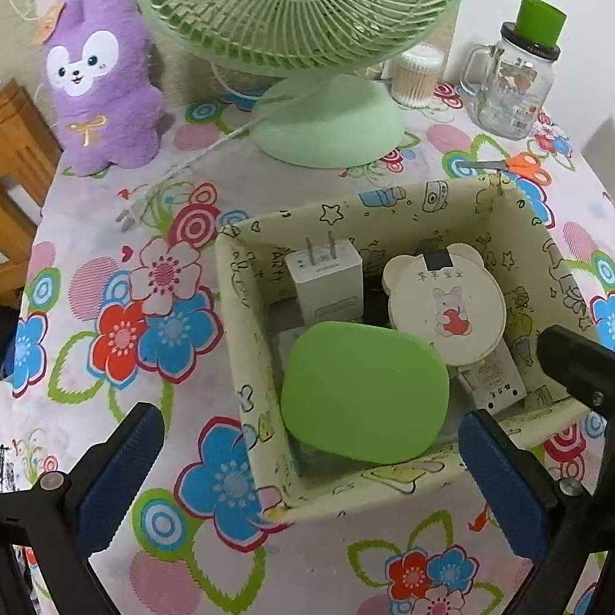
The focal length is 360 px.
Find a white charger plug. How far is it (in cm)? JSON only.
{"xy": [326, 273], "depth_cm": 19.0}
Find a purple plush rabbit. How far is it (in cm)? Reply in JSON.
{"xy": [107, 103], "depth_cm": 27.0}
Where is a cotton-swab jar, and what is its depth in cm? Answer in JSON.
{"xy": [419, 66], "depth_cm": 32.5}
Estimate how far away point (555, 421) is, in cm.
13.6
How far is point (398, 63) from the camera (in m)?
0.338
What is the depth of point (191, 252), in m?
0.295
